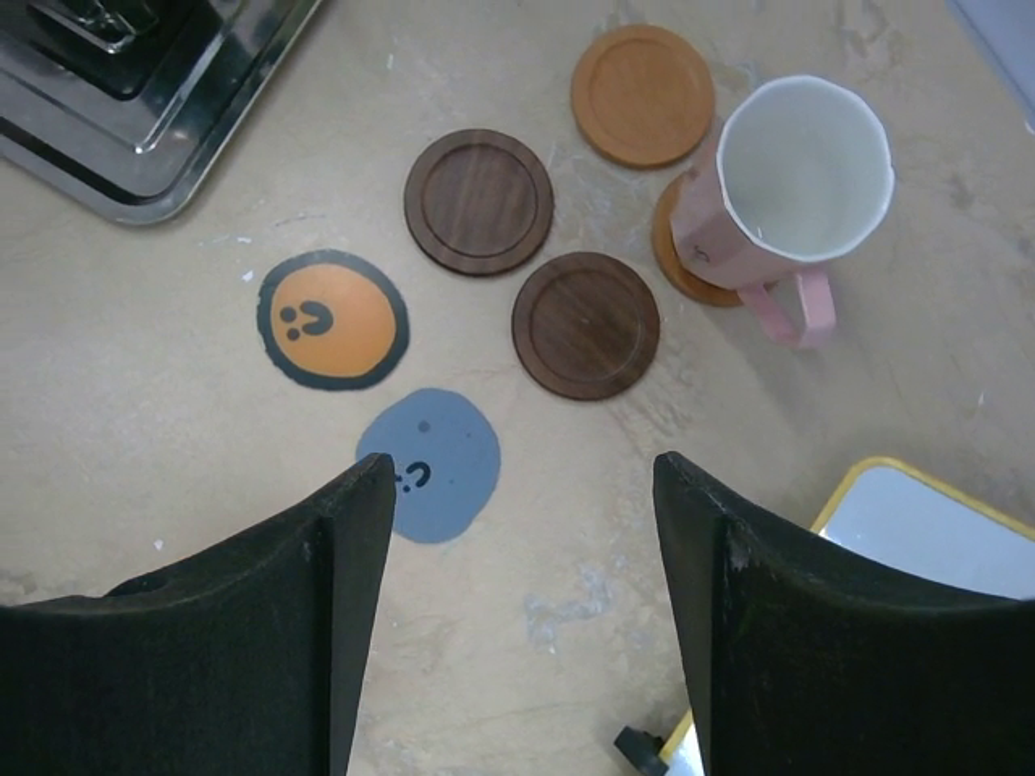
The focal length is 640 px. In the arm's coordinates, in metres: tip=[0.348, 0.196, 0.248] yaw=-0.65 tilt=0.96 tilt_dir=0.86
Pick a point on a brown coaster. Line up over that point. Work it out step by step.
Brown coaster: at (479, 193)
Spot straight below the gripper: (492, 447)
Offset right in the picture ≈ -0.008 m
Offset up in the picture ≈ 0.152 m
Picture right, in the arm's axes = (cos(yaw), sin(yaw)) = (cos(-0.65), sin(-0.65)) = (0.796, -0.605)
Picture up, in the arm's axes = (-sin(yaw), cos(yaw)) = (0.605, 0.796)
Move = offset right * picture right + offset up * picture up = -0.008 * (0.796, -0.605) + 0.152 * (0.605, 0.796) = (0.086, 0.126) m
Target = tip + move = (0.348, 0.196) + (0.086, 0.126) = (0.434, 0.322) m
Distance to move = sqrt(0.086^2 + 0.126^2) = 0.153 m
Lined up already (within 0.02 m)? 0.153 >= 0.02, so no
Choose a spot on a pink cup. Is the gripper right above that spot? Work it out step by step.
Pink cup: at (796, 186)
Spot straight below the gripper: (492, 447)
Offset right in the picture ≈ 0.159 m
Offset up in the picture ≈ 0.137 m
Picture right, in the arm's axes = (cos(yaw), sin(yaw)) = (cos(-0.65), sin(-0.65)) = (0.796, -0.605)
Picture up, in the arm's axes = (-sin(yaw), cos(yaw)) = (0.605, 0.796)
Move = offset right * picture right + offset up * picture up = 0.159 * (0.796, -0.605) + 0.137 * (0.605, 0.796) = (0.209, 0.013) m
Target = tip + move = (0.348, 0.196) + (0.209, 0.013) = (0.557, 0.209) m
Distance to move = sqrt(0.209^2 + 0.013^2) = 0.209 m
Lined up (within 0.02 m)? 0.209 >= 0.02, so no
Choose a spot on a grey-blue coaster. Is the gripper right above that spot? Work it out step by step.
Grey-blue coaster: at (440, 440)
Spot straight below the gripper: (492, 447)
Offset right in the picture ≈ -0.031 m
Offset up in the picture ≈ 0.004 m
Picture right, in the arm's axes = (cos(yaw), sin(yaw)) = (cos(-0.65), sin(-0.65)) = (0.796, -0.605)
Picture up, in the arm's axes = (-sin(yaw), cos(yaw)) = (0.605, 0.796)
Move = offset right * picture right + offset up * picture up = -0.031 * (0.796, -0.605) + 0.004 * (0.605, 0.796) = (-0.022, 0.022) m
Target = tip + move = (0.348, 0.196) + (-0.022, 0.022) = (0.326, 0.218) m
Distance to move = sqrt((-0.022)^2 + 0.022^2) = 0.031 m
Lined up (within 0.02 m)? 0.031 >= 0.02, so no
